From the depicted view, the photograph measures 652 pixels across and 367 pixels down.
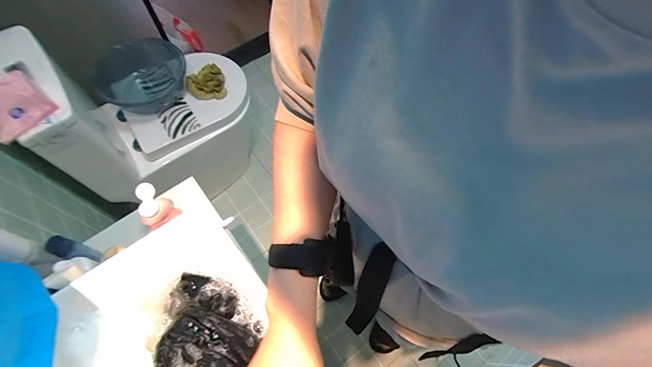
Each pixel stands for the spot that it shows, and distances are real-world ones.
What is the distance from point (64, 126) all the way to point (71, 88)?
344mm

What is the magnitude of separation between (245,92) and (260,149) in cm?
41.3

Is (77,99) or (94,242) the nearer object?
(94,242)

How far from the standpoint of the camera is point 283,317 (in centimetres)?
31.5

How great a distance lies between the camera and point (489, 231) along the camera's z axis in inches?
7.40

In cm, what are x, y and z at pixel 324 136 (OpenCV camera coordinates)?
(-0.1, -3.5, 25.8)

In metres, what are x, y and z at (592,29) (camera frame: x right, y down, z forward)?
(0.097, -0.056, 0.124)

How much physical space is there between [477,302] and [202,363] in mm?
391

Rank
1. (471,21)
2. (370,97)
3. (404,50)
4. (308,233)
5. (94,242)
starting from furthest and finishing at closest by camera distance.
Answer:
1. (94,242)
2. (308,233)
3. (370,97)
4. (404,50)
5. (471,21)

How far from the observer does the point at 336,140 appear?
0.25m

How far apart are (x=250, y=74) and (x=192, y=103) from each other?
68.1cm

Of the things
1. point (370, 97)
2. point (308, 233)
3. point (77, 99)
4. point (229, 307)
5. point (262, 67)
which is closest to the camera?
point (370, 97)

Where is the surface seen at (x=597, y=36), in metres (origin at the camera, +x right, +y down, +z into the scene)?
(0.099, -0.054, 0.124)

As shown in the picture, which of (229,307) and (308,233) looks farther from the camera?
(229,307)

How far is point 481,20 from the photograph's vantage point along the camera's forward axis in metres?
0.15

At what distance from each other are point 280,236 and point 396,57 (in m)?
0.20

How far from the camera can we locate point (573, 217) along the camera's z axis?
0.528 feet

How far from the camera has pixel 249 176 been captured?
4.908ft

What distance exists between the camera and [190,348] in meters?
0.46

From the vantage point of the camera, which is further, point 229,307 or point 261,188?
point 261,188

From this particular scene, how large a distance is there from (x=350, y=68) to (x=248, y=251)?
4.077ft

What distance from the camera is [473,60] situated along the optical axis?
16.4 centimetres

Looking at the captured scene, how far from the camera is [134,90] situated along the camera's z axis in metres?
1.13
